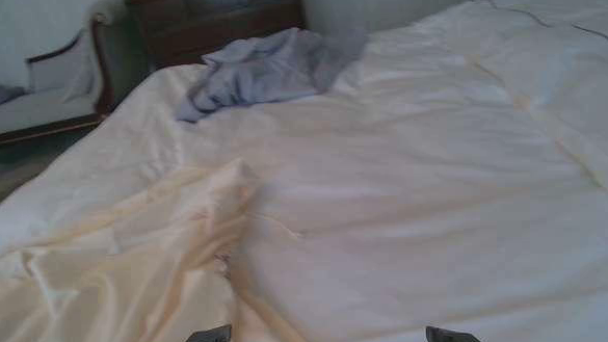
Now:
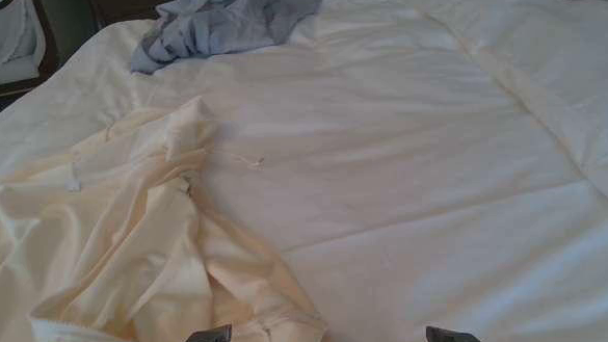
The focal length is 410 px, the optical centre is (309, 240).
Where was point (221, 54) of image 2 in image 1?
[265, 103]
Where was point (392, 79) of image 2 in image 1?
[441, 138]
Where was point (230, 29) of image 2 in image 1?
[273, 78]
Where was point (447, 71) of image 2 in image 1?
[501, 130]
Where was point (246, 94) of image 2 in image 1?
[289, 150]
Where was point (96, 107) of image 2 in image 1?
[141, 159]
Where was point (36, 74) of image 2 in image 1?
[93, 111]
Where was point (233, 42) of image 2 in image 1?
[276, 91]
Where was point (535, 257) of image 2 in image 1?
out of view
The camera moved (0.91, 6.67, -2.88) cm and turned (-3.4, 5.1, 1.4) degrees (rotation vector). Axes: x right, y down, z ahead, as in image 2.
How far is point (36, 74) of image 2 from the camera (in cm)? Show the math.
In image 1: (93, 111)
Lens distortion: small
Without the rotation = (93, 111) rotated by (3.4, -5.1, -1.4) degrees = (35, 82)
Parallax in y = 82 − 74 = 8 px, too small to triangulate
Estimated depth ≈ 268.7 cm
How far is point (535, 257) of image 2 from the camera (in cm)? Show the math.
In image 1: out of view, so can't triangulate
Estimated depth ≈ 35.7 cm
